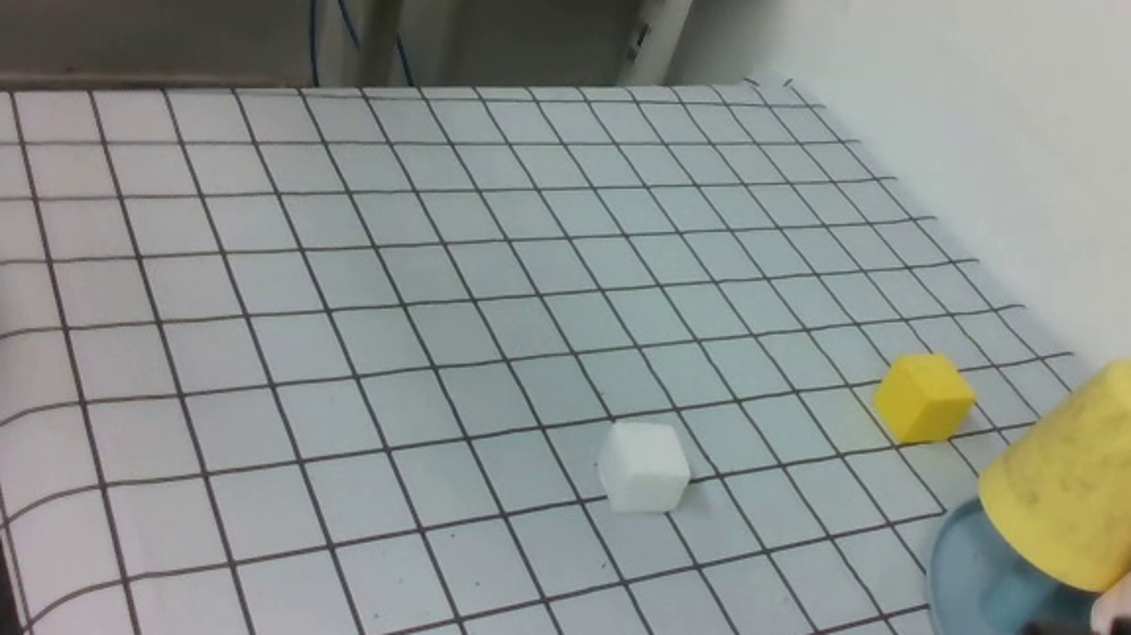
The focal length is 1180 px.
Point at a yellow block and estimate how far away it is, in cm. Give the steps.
Position in the image: (925, 400)
Endpoints: (887, 425), (957, 371)
Apparent size = √((957 - 887)² + (425 - 371)²) = 88 px
Physical size ≈ 4.7 cm
Depth = focal length · physical size / apparent size = 1180 · 4.7 / 88 = 63.0 cm
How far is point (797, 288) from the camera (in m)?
0.718
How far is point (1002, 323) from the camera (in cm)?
75.6
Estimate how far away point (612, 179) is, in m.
0.741
